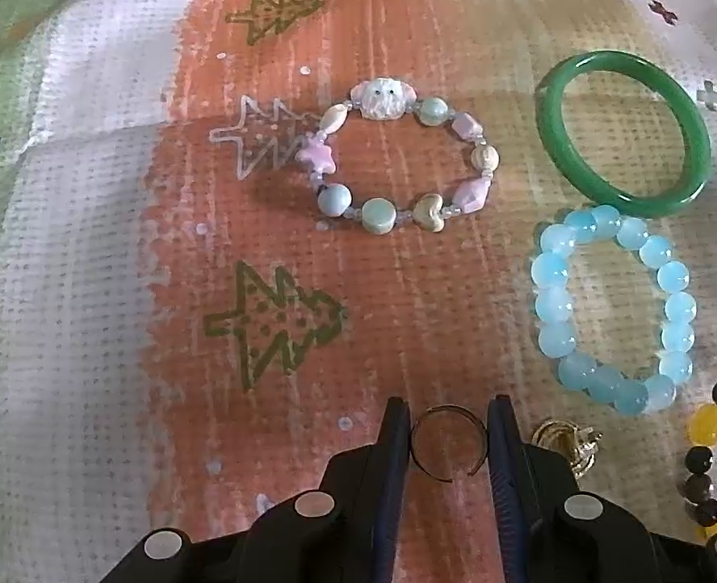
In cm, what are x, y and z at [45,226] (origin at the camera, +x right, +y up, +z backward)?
(-11.5, 2.3, -15.3)

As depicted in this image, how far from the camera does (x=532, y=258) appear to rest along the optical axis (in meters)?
0.15

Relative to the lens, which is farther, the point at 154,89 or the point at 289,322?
the point at 154,89

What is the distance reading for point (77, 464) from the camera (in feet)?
0.42

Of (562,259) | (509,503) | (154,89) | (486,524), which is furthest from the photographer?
(154,89)

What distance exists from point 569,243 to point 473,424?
67 mm

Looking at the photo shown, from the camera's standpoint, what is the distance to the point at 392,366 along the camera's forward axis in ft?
0.46

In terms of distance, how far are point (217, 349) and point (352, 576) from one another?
88mm

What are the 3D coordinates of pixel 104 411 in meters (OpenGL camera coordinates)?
(-0.078, -0.035, -0.133)

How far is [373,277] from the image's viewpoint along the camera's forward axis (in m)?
0.15

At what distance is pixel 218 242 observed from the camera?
15.3 centimetres

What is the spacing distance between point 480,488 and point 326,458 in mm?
44

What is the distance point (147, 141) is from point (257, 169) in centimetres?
4.6

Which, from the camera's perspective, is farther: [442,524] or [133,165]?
[133,165]

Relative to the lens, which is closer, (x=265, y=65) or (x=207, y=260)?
(x=207, y=260)

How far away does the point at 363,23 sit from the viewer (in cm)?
18.4

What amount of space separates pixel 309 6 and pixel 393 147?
83 millimetres

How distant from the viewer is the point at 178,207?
156 mm

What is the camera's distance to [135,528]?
0.12 m

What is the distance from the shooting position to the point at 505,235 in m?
0.15

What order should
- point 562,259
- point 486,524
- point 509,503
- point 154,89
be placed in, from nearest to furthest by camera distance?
point 509,503, point 486,524, point 562,259, point 154,89

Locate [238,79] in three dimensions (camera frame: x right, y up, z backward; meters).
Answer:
(-0.048, 0.080, -0.174)

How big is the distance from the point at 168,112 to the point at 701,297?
0.21 metres
